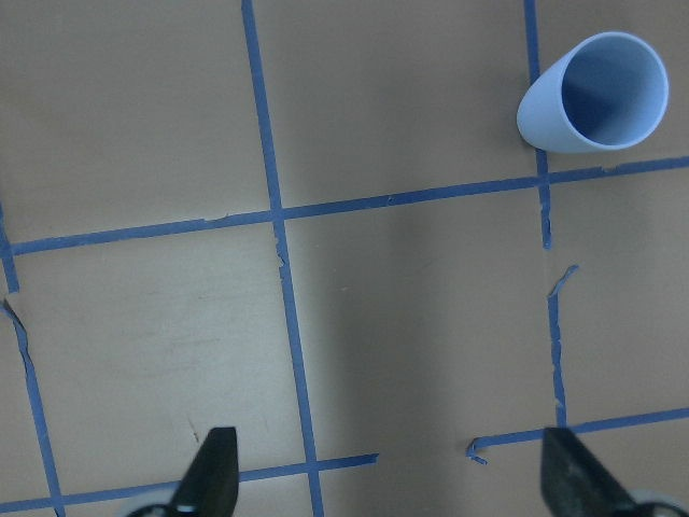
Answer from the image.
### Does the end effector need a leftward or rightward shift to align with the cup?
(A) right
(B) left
A

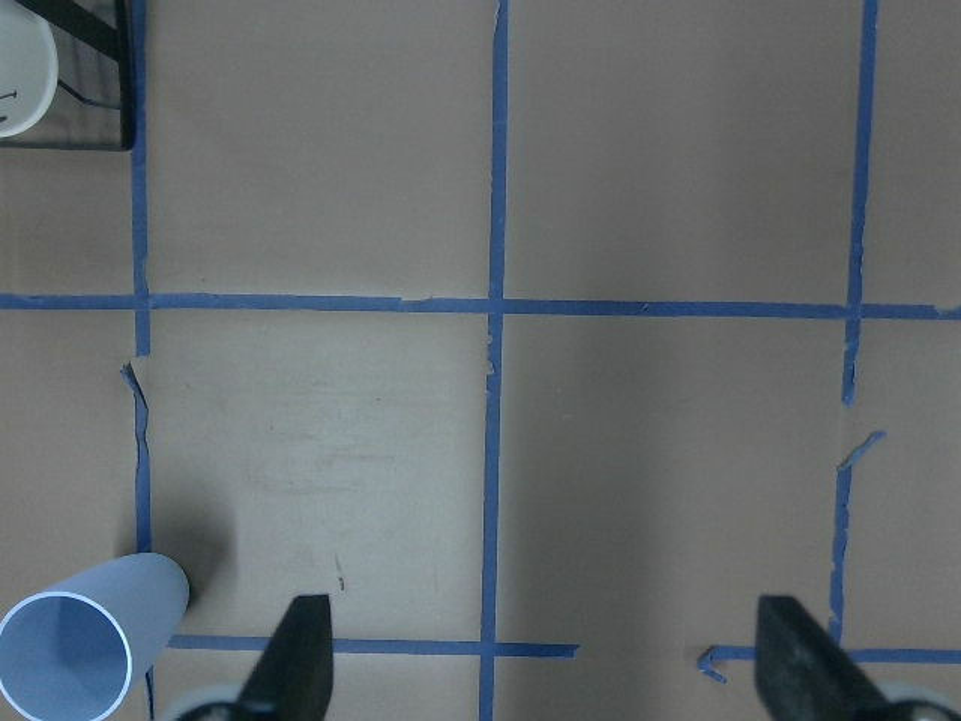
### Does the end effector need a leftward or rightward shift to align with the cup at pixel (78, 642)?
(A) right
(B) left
B

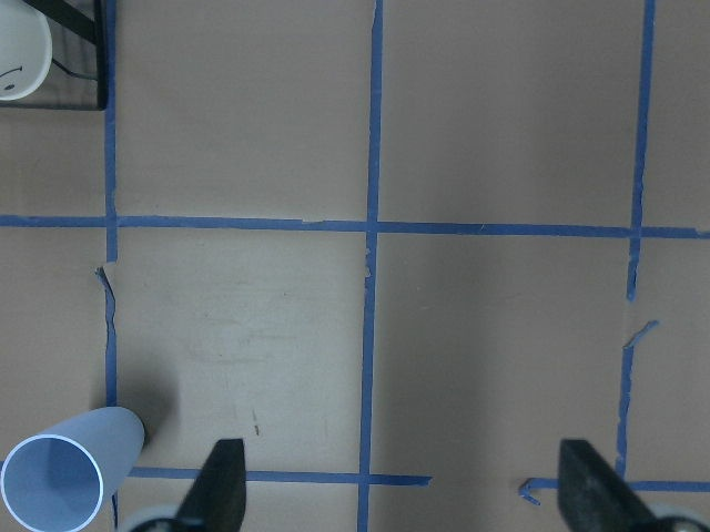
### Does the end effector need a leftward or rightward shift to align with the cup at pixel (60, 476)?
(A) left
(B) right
A

